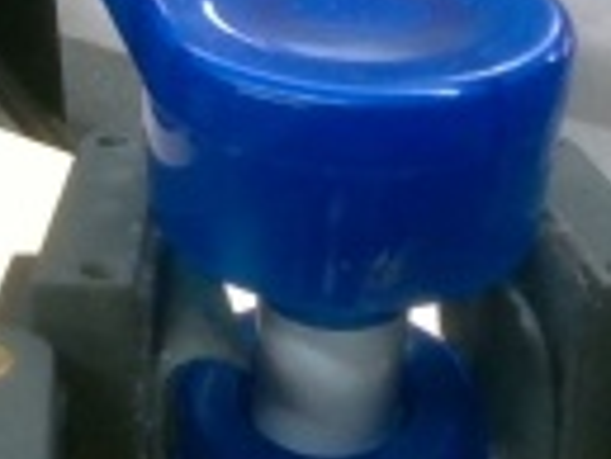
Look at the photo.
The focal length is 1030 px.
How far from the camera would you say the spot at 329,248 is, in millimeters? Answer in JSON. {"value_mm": 73}
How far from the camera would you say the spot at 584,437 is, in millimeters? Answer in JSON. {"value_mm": 81}
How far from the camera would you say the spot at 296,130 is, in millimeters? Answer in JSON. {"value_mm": 69}
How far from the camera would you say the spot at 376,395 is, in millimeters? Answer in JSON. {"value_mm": 87}
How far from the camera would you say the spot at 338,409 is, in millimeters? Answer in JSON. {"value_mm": 86}
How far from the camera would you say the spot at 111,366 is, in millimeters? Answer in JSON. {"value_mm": 76}
